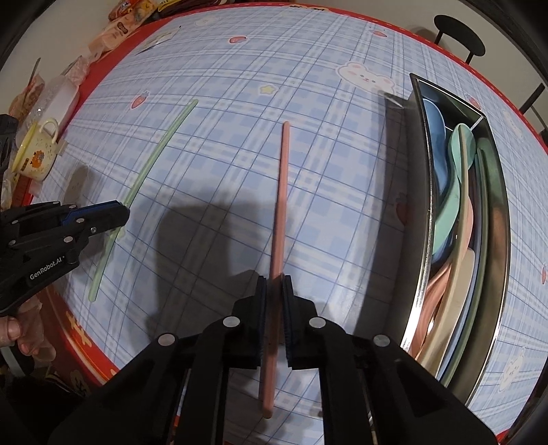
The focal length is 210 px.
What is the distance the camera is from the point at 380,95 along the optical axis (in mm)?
160

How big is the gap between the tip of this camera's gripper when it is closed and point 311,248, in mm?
34

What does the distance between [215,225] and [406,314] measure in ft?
0.438

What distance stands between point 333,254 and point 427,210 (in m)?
0.066

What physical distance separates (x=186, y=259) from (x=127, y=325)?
87 millimetres

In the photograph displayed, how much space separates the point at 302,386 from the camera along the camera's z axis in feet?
0.371

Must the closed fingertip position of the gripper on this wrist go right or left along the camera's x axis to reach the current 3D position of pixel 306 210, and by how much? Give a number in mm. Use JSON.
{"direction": "right", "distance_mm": 22}

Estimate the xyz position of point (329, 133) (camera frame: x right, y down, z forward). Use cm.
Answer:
(4.6, -7.6, 15.4)

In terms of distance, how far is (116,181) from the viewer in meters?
0.169

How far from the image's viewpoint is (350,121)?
0.155m

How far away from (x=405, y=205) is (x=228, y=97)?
0.185 metres

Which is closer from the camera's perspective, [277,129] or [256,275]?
[256,275]

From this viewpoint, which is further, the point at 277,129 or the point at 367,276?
the point at 277,129

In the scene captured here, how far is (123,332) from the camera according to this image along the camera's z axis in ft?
0.437

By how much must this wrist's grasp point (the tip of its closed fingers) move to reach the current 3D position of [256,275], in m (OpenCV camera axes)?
(-0.012, -0.005, 0.006)

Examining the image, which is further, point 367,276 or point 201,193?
point 201,193

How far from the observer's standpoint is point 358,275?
0.128m

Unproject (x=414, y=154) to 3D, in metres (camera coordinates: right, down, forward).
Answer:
(0.104, -0.054, 0.122)

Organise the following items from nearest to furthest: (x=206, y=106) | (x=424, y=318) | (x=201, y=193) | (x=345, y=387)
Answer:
(x=345, y=387), (x=424, y=318), (x=201, y=193), (x=206, y=106)

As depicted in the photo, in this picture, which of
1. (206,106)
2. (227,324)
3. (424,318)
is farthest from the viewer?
(206,106)

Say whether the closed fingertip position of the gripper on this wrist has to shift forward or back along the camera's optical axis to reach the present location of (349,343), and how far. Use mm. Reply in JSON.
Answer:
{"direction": "back", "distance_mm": 64}

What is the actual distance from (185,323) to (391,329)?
5.43 inches

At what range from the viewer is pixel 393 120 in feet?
0.498

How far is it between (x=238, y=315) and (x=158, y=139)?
18.1 cm

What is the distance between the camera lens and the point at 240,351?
0.216 ft

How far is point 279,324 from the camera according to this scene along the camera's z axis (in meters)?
0.122

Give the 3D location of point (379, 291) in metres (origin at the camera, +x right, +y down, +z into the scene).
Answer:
(0.071, 0.043, 0.123)
